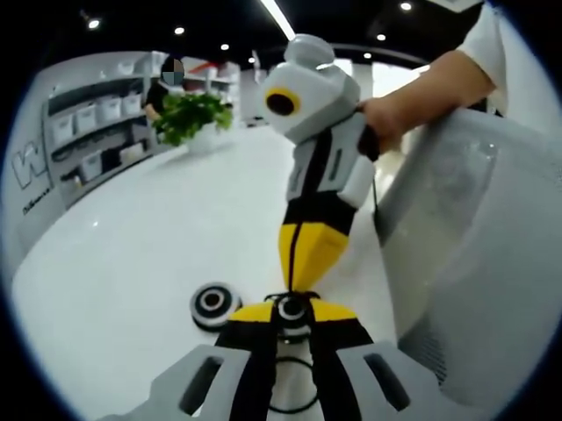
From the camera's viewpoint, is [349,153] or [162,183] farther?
[162,183]

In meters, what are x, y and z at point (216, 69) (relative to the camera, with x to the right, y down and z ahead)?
(-1.411, -2.908, 2.677)

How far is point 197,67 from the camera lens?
2.554 metres

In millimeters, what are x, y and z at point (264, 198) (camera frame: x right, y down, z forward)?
(-38, -29, 312)

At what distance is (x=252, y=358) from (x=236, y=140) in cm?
99.0

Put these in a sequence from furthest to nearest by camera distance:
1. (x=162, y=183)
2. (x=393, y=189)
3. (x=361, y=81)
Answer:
1. (x=361, y=81)
2. (x=162, y=183)
3. (x=393, y=189)

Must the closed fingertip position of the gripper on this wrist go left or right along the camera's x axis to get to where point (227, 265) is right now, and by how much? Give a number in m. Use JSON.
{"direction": "left", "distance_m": 0.067}

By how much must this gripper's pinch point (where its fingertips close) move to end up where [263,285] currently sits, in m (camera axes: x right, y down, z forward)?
(-0.025, 0.006, 0.049)

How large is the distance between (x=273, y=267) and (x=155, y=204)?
1.030ft

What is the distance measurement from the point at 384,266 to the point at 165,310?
225 millimetres

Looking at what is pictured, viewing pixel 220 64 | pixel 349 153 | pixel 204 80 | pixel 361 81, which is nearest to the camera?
pixel 349 153

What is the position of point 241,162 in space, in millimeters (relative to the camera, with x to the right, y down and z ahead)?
(-133, -156, 521)

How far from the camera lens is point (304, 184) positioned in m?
0.148

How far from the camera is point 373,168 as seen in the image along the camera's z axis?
0.359ft

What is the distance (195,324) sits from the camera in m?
0.127

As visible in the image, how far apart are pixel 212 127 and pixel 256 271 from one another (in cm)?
72.4

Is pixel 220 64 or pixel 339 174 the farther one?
pixel 220 64

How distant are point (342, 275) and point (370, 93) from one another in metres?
5.414

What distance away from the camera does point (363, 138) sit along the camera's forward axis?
10.8 cm

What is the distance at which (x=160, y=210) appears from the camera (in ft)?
0.992

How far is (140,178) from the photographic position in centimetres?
54.2

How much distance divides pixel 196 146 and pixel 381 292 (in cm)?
80.7

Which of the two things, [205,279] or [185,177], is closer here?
[205,279]

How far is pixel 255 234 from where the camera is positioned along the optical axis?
23.2 centimetres

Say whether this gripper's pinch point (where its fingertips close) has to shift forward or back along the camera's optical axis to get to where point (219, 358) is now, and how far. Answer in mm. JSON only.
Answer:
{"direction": "back", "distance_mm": 65}

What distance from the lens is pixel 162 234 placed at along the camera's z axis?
23.8cm

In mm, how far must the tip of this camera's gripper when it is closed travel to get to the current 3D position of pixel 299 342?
36
